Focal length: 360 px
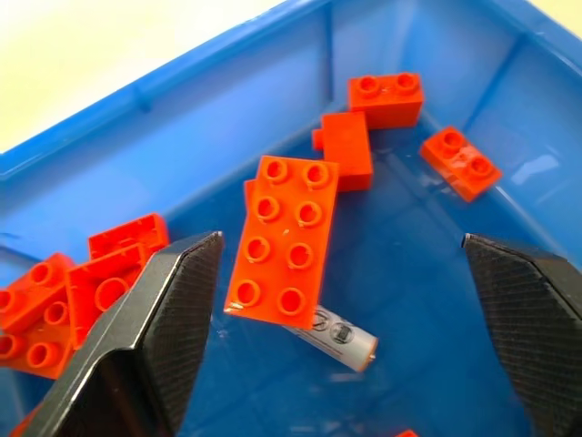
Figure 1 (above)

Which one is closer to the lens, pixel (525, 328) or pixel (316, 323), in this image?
Should be pixel (525, 328).
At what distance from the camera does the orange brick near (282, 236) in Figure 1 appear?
Roughly 0.129m.
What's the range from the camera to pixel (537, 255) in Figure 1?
Somewhere near 0.074m.
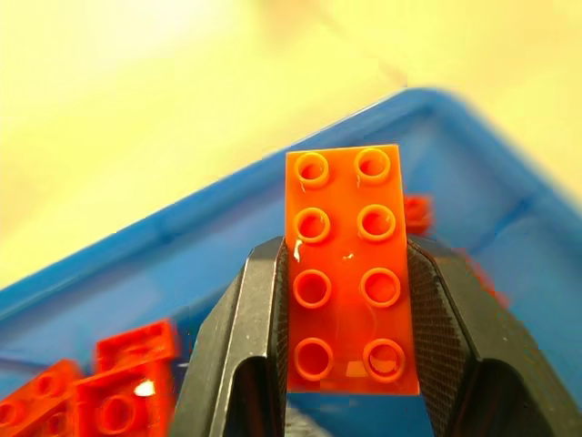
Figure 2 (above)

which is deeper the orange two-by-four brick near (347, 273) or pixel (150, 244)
Pixel (150, 244) is the more distant one.
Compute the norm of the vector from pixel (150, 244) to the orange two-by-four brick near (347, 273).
Close to 0.077m.
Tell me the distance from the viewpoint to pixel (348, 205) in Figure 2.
Somewhere near 0.092m.
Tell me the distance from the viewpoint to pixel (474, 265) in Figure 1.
0.095m, roughly.
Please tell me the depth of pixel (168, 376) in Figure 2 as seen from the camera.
It's about 0.136m away.
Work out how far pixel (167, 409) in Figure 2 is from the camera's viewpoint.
Looks like 0.129m.
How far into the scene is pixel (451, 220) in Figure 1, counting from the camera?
It's 0.148m away.
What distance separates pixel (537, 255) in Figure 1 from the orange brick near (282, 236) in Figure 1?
I get 0.077m.
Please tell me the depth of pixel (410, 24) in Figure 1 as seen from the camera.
It's 0.141m away.
